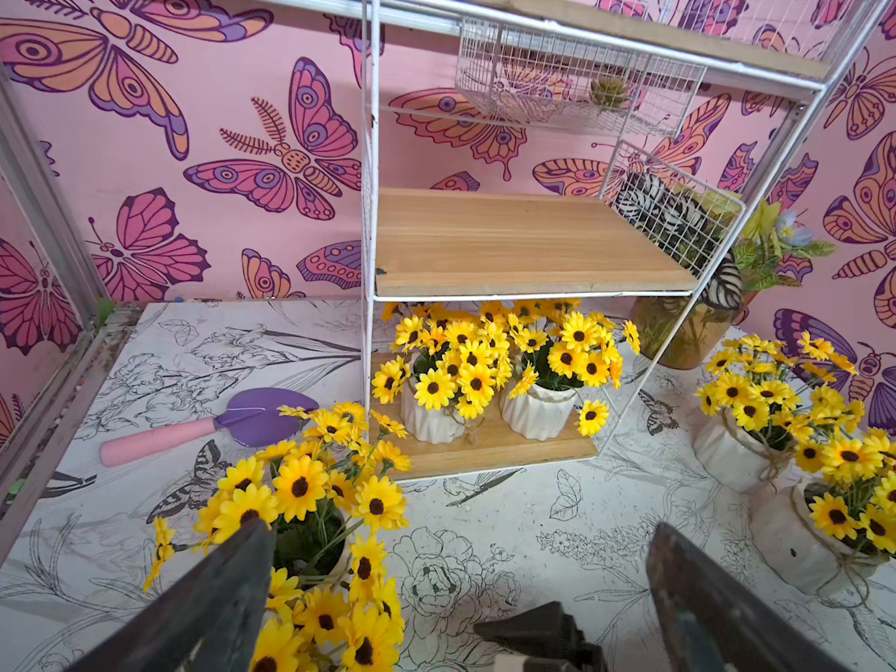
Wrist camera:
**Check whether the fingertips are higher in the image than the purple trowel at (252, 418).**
No.

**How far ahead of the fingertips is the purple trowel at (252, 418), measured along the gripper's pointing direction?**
28.4cm.

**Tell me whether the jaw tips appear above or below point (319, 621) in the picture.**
Above.

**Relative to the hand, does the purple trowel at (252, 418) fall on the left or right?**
Left.

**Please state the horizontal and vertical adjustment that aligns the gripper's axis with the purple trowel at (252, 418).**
Left 24.1cm, then down 19.6cm.

